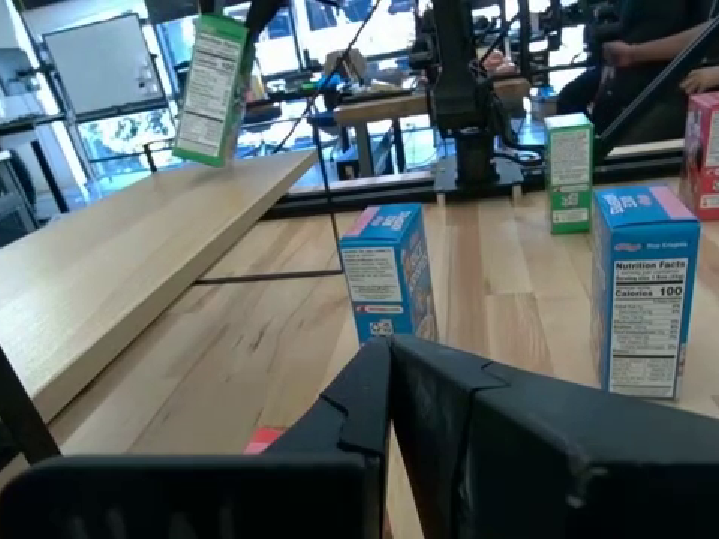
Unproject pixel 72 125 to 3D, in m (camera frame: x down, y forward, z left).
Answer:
(-1.096, 3.576, 2.176)

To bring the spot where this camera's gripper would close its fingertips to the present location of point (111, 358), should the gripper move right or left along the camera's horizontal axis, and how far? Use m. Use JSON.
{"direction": "left", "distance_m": 0.111}

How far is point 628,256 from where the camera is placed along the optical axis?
0.901ft

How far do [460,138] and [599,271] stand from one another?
0.441 metres

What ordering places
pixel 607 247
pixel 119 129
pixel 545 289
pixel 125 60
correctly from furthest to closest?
1. pixel 119 129
2. pixel 125 60
3. pixel 545 289
4. pixel 607 247

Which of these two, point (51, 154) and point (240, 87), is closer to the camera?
point (240, 87)

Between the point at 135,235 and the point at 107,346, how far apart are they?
0.484ft

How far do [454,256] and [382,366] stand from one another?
0.490 metres

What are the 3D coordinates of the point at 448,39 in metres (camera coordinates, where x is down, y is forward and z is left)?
(-0.300, 0.637, -0.115)

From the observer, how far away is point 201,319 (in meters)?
0.529

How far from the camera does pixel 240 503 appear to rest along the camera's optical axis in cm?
3.5

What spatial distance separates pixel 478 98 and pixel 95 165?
4068 millimetres

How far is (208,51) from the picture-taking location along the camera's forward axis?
0.410 m

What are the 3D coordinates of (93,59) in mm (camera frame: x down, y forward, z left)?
(-1519, 3411, 1920)

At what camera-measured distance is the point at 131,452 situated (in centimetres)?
35.2

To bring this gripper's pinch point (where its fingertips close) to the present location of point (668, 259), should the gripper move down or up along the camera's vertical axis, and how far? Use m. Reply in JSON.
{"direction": "up", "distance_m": 0.025}

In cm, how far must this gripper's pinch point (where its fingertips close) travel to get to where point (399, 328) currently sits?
23.3

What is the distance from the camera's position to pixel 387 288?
1.075 feet

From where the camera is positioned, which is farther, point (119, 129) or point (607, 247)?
point (119, 129)

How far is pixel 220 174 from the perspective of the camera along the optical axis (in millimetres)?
465

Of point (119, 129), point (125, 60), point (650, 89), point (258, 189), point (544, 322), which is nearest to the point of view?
point (258, 189)

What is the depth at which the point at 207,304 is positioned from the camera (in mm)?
562

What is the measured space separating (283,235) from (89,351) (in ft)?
1.807

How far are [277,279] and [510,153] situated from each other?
43.3cm

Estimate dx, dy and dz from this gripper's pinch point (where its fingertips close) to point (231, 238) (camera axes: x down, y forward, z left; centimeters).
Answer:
(-4.0, 20.3, 8.9)

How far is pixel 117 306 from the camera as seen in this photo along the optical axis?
0.225 m
